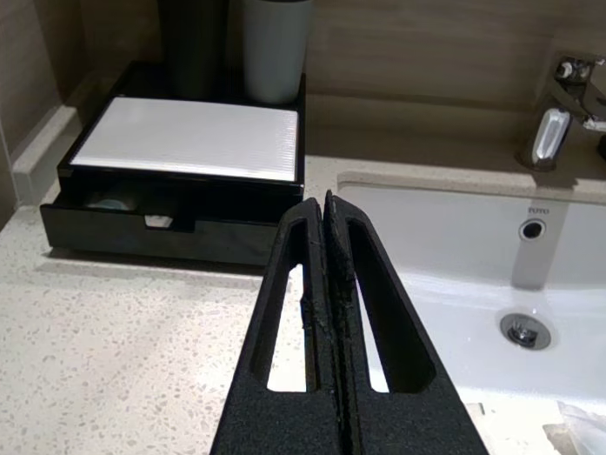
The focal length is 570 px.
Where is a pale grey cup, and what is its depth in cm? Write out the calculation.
Location: (269, 73)
Opposite edges: (243, 44), (306, 44)
Apparent span = 306 - 243 = 63 px
Actual span: about 6.4 cm
Depth = focal length * actual span / apparent span = 570 * 6.4 / 63 = 57.9 cm
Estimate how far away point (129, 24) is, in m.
0.673
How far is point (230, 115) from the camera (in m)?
0.578
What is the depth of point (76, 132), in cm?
62.6
